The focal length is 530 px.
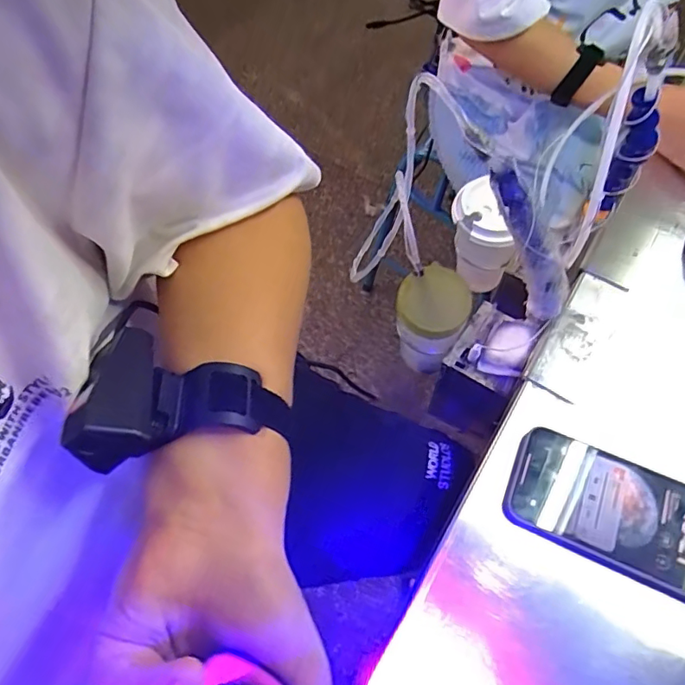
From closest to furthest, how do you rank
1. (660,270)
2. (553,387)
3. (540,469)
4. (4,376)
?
(4,376), (540,469), (553,387), (660,270)

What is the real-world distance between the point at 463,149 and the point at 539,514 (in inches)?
22.10

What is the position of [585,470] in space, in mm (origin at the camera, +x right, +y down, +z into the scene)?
(192, 99, 420)

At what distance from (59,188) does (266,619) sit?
7.92 inches

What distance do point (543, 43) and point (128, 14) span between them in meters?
0.537

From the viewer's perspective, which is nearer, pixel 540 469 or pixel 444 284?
pixel 540 469

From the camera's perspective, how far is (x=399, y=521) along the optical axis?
55.6 cm

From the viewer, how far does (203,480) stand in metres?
0.254

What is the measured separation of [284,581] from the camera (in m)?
0.243

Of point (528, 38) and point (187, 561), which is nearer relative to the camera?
point (187, 561)

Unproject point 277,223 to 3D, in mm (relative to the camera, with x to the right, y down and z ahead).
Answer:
(-41, -75, 330)

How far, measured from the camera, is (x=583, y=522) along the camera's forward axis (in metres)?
0.403

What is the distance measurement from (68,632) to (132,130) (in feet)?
0.932

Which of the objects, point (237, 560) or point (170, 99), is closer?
point (170, 99)

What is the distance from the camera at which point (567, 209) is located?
2.467ft

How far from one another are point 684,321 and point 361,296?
97.8cm

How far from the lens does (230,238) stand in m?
0.305

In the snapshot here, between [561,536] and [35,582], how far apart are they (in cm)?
34.4

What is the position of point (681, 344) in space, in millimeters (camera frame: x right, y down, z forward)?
(313, 1, 485)

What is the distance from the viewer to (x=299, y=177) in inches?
12.50

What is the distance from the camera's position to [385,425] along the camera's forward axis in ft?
1.957

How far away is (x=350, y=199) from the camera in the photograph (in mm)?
1726

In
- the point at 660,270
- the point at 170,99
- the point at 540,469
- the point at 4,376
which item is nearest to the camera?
the point at 170,99
